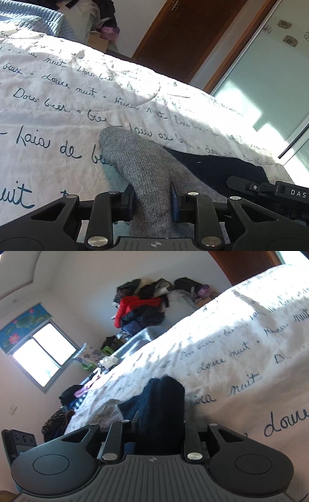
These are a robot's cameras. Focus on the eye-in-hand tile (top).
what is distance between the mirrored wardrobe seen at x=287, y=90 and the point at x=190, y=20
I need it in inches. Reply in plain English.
From the mirrored wardrobe seen at x=287, y=90 to the point at x=190, y=20 it is 65.7 in.

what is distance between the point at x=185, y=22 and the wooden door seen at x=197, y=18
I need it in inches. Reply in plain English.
From the point at x=185, y=22 to the wooden door seen at x=197, y=18 it is 6.3 in.

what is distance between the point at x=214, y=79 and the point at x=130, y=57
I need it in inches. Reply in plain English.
From the point at x=214, y=79 to the point at x=130, y=57 it is 49.5 in.

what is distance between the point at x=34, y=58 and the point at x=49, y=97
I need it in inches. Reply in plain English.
From the point at x=34, y=58 to the point at x=49, y=97 it is 4.8 in.

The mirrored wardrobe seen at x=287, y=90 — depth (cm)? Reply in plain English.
The estimated depth of the mirrored wardrobe seen at x=287, y=90 from the camera is 93.5 cm.

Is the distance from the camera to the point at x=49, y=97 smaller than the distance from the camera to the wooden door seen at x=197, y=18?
Yes.

